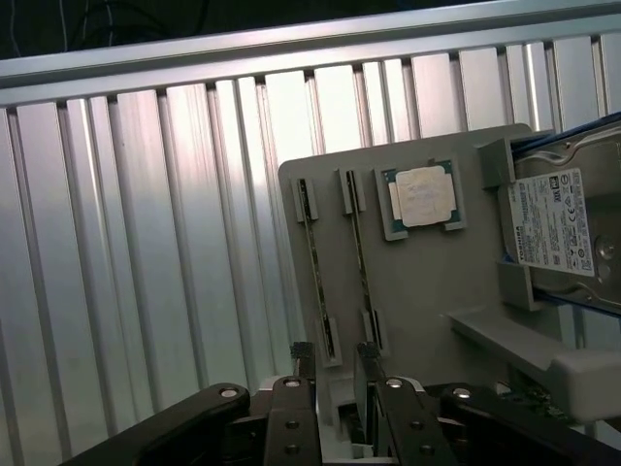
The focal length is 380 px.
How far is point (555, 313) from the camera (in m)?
0.312
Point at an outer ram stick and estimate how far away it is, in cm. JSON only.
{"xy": [317, 278], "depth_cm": 29.9}
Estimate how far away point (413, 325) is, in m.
0.306
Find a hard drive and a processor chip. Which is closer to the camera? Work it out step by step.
Hard drive: pixel (552, 227), depth ≈ 23.9 cm
Processor chip: pixel (423, 196), depth ≈ 29.2 cm
Depths: 23.9 < 29.2
Answer: hard drive
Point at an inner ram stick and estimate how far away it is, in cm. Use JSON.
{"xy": [361, 256], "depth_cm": 29.7}
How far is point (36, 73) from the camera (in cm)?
30.1
